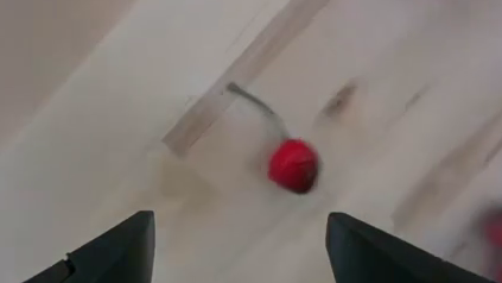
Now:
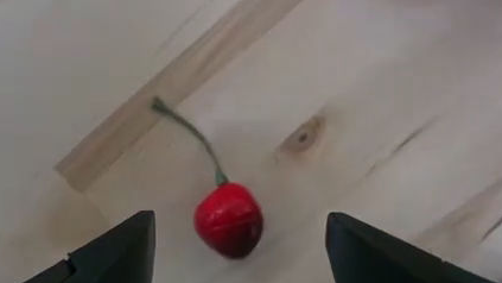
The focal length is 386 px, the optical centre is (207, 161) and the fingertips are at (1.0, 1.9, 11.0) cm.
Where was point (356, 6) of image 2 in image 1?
[371, 0]
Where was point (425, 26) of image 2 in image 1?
[423, 11]
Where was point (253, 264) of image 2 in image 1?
[313, 198]
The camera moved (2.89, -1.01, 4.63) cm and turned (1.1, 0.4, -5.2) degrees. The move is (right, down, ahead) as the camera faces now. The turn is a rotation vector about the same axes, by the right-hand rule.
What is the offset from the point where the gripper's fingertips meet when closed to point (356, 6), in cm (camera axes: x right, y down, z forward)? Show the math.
Match in image 1: (371, 0)
Lens distortion: small
Corrected for the turn = (371, 0) rotated by (-1.1, -0.4, 5.2) degrees = (380, 24)
Parallax in x = 380 - 356 = 24 px
Pixels from centre = 380 - 207 = 173 px
Depth = (focal length * move right - pixels from centre * move ahead) / parallax = (386 * 2.89 - 173 * 4.63) / 24 = (1115.54 - 800.99) / 24 = 314.55 / 24 = 13.1 cm
Right of the camera = (x - centre x) * depth / focal length = (356 - 207) * 13.1 / 386 = 5.1 cm
Down from the camera = (y - centre y) * depth / focal length = (6 - 161) * 13.1 / 386 = -5.3 cm
From the fingertips = (right, down, depth) - fingertips = (5.1, -5.3, 13.1) - (1.0, 1.9, 11.0) = (4.1, -7.2, 2.1) cm
Would the fingertips close on that exact spot? no
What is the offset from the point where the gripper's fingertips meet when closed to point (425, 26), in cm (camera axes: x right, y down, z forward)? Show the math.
Match in image 1: (423, 11)
Lens distortion: small, but the point shifts too little to triangulate reliably
Depth by eye: about 13.3 cm
Right of the camera = (x - centre x) * depth / focal length = (425 - 207) * 13.3 / 386 = 7.5 cm
Down from the camera = (y - centre y) * depth / focal length = (26 - 161) * 13.3 / 386 = -4.7 cm
From the fingertips = (right, down, depth) - fingertips = (7.5, -4.7, 13.3) - (1.0, 1.9, 11.0) = (6.5, -6.6, 2.3) cm
Would the fingertips close on that exact spot? no
